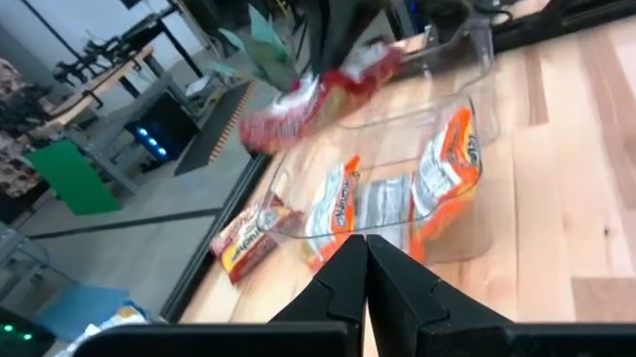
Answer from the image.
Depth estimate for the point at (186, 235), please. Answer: Looks like 253.4 cm.
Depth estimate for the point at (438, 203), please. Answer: Looks like 36.3 cm.
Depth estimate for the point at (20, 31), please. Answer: Looks like 365.4 cm.
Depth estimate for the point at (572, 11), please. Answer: Looks like 60.2 cm.
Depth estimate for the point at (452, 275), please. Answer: Looks like 39.1 cm.
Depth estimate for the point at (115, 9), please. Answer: Looks like 442.1 cm.
